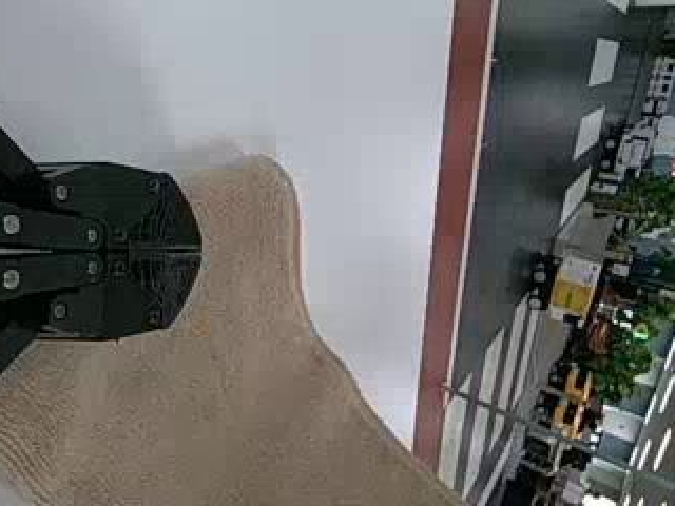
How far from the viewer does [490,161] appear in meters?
3.239

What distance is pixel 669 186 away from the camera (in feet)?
25.235

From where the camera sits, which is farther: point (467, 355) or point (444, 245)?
point (467, 355)

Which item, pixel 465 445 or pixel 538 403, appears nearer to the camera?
pixel 465 445

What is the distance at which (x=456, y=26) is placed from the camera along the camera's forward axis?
7.469 feet

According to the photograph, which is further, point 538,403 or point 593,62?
point 538,403

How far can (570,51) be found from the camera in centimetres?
436.6

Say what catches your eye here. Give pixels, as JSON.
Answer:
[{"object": "brown towel", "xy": [247, 367]}]

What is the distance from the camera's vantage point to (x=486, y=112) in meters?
2.939

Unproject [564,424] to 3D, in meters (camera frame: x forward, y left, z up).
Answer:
(7.548, -3.827, -2.903)

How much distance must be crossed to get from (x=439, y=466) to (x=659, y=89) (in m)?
12.507

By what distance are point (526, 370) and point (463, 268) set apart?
4161mm

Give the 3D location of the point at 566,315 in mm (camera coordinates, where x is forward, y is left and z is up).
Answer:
(5255, -2685, -730)

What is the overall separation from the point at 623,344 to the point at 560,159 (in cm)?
664.7

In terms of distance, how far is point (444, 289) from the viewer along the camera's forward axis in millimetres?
3106

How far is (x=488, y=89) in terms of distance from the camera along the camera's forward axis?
2860 millimetres

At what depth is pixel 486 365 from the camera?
464.0 cm

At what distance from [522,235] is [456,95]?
8.259 feet
